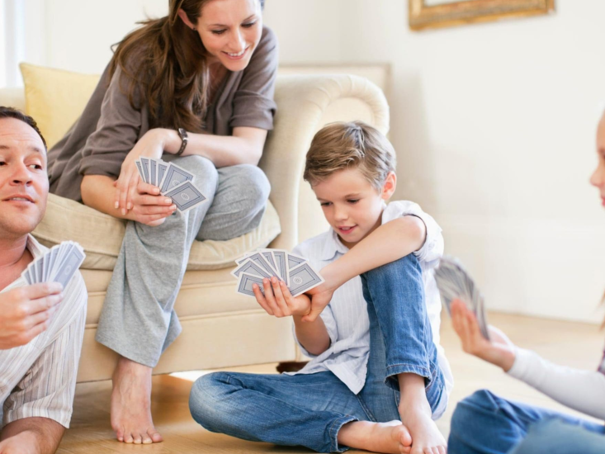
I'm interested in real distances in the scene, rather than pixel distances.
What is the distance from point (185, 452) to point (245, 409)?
0.16 metres

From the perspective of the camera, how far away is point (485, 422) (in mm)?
1487

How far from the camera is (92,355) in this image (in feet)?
7.26

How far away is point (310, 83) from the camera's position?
2694 millimetres

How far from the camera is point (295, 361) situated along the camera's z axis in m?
2.58

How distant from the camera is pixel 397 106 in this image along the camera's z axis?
4.62 m

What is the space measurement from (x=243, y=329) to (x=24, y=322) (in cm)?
91

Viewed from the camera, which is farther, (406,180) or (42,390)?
(406,180)

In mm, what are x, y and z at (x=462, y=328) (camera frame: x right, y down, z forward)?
(240, 151, 1383)

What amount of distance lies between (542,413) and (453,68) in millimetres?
2982

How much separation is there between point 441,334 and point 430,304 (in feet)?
4.93

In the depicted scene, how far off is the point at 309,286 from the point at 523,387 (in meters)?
0.98

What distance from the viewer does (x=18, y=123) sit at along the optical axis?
6.23ft

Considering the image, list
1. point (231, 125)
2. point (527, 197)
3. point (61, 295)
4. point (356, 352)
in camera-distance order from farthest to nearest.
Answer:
point (527, 197) > point (231, 125) > point (356, 352) > point (61, 295)

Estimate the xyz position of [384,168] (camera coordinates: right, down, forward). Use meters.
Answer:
(0.18, -0.13, 2.05)

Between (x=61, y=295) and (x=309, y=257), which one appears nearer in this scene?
(x=61, y=295)

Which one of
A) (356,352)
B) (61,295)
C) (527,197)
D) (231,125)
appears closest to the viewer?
(61,295)

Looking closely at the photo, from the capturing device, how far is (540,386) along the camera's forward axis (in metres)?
1.36

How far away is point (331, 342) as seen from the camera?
214 cm

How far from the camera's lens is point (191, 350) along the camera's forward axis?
7.73ft

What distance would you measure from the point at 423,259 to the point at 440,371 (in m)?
0.25

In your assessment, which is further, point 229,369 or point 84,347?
point 229,369

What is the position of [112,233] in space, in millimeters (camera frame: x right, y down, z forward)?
(-452, 15, 2234)
